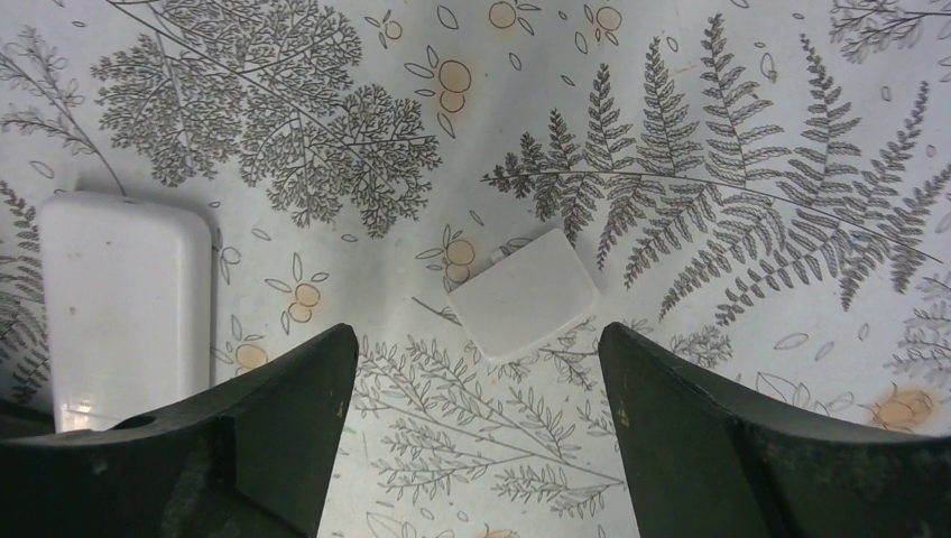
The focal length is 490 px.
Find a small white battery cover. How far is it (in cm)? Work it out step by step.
Pixel: (123, 247)
Edge pixels: (46, 313), (210, 303)
Size in pixels = sqrt((210 - 46)^2 + (313 - 303)^2) = 164 px
Real size: about 5.5 cm
Depth = focal length * real size / size in pixels = 490 * 5.5 / 164 = 16.4 cm
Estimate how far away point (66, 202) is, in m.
0.161
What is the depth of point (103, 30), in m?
0.160
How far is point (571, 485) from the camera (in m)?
0.203
